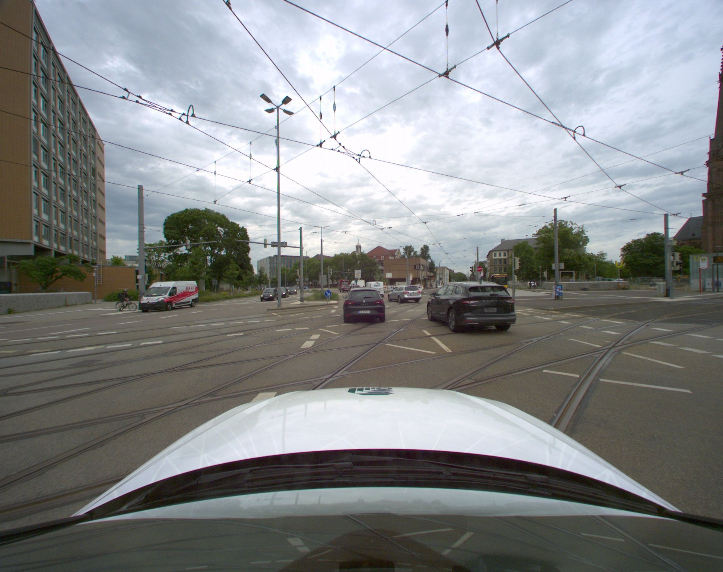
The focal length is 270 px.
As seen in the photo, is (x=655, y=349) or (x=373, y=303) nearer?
(x=655, y=349)

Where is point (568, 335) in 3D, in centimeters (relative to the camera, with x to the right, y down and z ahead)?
(571, 141, 766)

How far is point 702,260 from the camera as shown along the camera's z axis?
25851 mm

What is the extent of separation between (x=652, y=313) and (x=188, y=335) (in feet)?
62.5

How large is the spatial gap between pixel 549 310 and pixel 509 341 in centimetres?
925

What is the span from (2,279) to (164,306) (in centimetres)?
3320

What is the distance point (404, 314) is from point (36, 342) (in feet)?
43.3

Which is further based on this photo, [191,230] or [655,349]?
[191,230]

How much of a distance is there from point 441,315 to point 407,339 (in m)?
2.97

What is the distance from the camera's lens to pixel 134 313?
21.1m

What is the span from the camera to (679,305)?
1603cm

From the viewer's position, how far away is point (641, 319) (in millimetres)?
10529

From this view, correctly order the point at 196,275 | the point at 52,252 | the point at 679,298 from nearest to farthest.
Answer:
the point at 679,298
the point at 196,275
the point at 52,252

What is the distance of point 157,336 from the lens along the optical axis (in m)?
8.93

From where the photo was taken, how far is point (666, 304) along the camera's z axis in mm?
17173

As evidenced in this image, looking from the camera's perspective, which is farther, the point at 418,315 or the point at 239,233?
the point at 239,233

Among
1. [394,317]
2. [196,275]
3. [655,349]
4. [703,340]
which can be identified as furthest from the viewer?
[196,275]

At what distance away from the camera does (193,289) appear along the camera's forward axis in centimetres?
2581

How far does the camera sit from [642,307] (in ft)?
49.2

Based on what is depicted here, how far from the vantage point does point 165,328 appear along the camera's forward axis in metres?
10.4

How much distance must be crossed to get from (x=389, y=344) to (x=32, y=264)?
159ft

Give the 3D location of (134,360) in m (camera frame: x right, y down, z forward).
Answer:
(-5.07, 1.63, 5.90)

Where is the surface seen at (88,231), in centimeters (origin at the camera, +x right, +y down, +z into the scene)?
(-5804, -1088, 5643)
